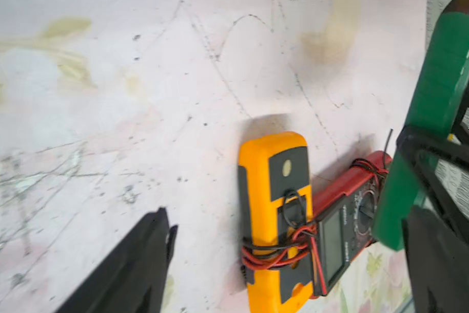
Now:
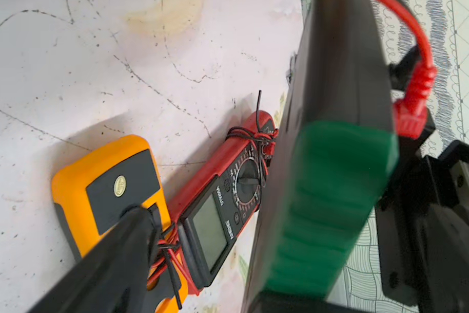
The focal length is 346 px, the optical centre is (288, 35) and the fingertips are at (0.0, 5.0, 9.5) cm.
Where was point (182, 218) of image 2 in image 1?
[317, 220]
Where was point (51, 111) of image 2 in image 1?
[249, 94]
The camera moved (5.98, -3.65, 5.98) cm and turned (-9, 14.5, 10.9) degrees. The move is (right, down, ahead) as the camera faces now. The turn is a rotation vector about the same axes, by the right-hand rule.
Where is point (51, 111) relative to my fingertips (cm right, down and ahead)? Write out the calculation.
In image 1: (249, 94)
Lens distortion: small
Corrected for the turn = (249, 94) rotated by (9, -14.5, -10.9) degrees = (165, 56)
Disparity in x = 165 - 51 = 114 px
Pixels from centre = 165 - 288 = -123 px
Depth = (focal length * move right - pixels from centre * move ahead) / disparity = (346 * 5.98 - (-123) * 5.98) / 114 = (2069.08 - (-735.54)) / 114 = 2804.62 / 114 = 24.6 cm
Right of the camera: about -16.9 cm
Down from the camera: about 5.1 cm
From the fingertips = (right, down, depth) - fingertips = (-16.9, 5.1, 24.6) - (0.0, 5.0, 9.5) = (-16.9, 0.1, 15.1) cm
Between the fingers? no
